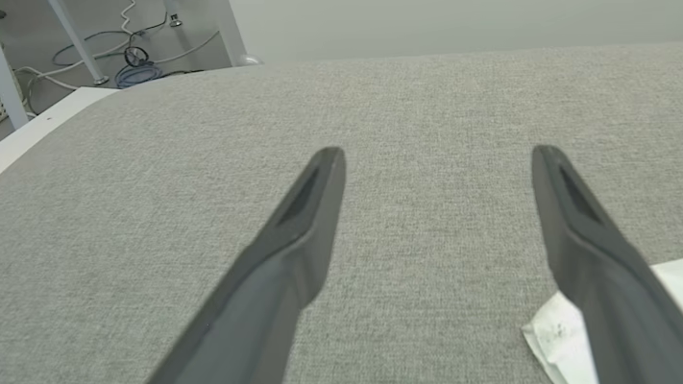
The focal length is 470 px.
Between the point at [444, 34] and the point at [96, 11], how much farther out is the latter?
118.7 cm
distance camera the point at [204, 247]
24.8 cm
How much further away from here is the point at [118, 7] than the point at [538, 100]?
149.5 cm
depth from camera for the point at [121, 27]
159.9 cm
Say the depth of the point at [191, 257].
24.4 cm
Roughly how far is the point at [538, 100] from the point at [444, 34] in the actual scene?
35.0 cm
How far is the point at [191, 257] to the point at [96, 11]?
187.7 cm
